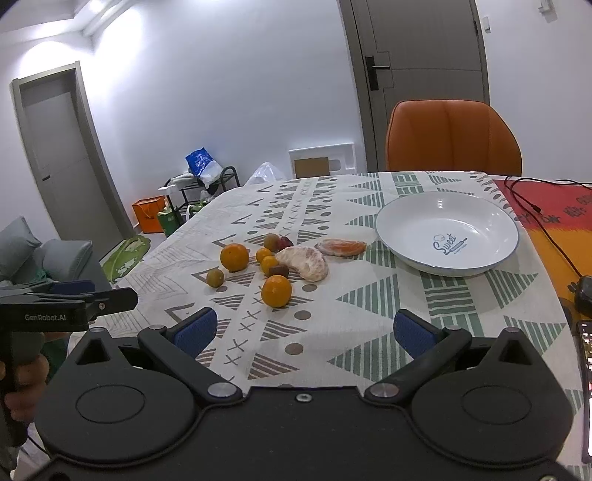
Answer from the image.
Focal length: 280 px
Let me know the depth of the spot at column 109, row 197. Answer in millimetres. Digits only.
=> 2270
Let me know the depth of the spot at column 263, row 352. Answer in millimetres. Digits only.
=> 265
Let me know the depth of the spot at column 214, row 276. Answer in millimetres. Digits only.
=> 371
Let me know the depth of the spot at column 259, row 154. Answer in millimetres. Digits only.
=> 1956
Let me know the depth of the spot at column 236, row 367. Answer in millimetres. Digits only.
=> 251
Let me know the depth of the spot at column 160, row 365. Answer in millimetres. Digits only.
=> 67
